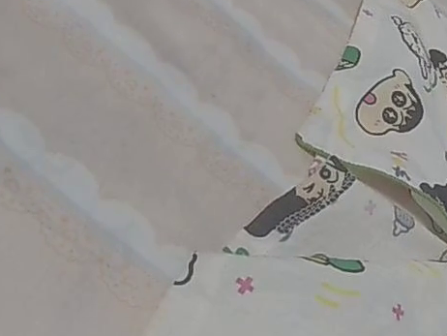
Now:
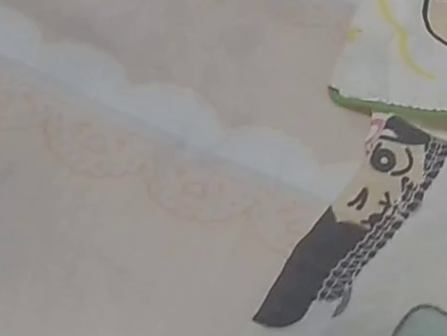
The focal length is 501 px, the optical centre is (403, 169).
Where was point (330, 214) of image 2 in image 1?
[292, 191]
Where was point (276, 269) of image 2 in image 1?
[258, 210]
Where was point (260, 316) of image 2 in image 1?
[248, 227]
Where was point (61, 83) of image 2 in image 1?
[163, 85]
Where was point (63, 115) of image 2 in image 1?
[163, 103]
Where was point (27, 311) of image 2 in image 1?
[135, 192]
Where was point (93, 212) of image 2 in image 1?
[174, 157]
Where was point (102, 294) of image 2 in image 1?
[174, 197]
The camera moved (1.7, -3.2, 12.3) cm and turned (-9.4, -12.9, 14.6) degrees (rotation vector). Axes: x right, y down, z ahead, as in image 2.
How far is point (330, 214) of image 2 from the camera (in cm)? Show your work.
Same point in image 1: (292, 191)
Lens distortion: small
With the camera's turn undone = (292, 191) rotated by (9.4, 12.9, -14.6) degrees = (404, 122)
Shift in y = 122 - 214 = -92 px
Pixels from centre = 122 - 169 = -47 px
Depth = (focal length · move down - pixels from centre · move ahead) / shift = (501 · (-3.2) - (-47) · 12.3) / (-92) = (-1603.2 - (-578.1)) / (-92) = -1025.1 / (-92) = 11.1 cm
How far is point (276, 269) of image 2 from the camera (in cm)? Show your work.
Same point in image 1: (258, 210)
Lens distortion: small
With the camera's turn undone = (258, 210) rotated by (9.4, 12.9, -14.6) degrees = (378, 148)
Shift in y = 148 - 269 = -121 px
Pixels from centre = 148 - 169 = -21 px
Depth = (focal length · move down - pixels from centre · move ahead) / shift = (501 · (-3.2) - (-21) · 12.3) / (-121) = (-1603.2 - (-258.3)) / (-121) = -1344.9 / (-121) = 11.1 cm
